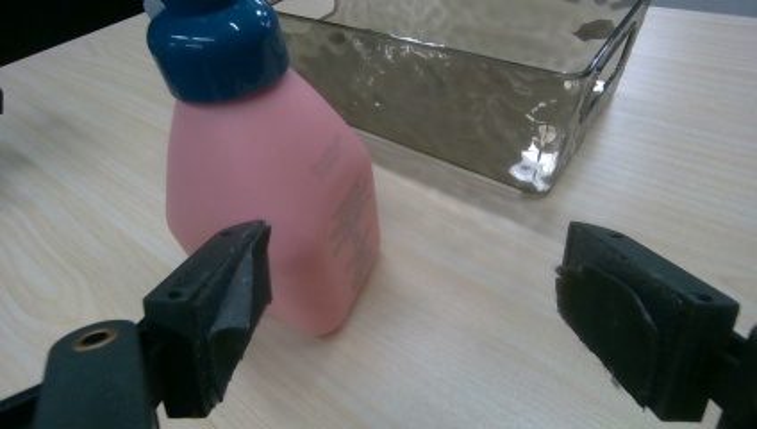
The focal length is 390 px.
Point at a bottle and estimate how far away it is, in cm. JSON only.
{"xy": [268, 158], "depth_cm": 11.9}
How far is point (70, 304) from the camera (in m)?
0.206
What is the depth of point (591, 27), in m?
0.286
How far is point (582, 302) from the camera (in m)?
0.087
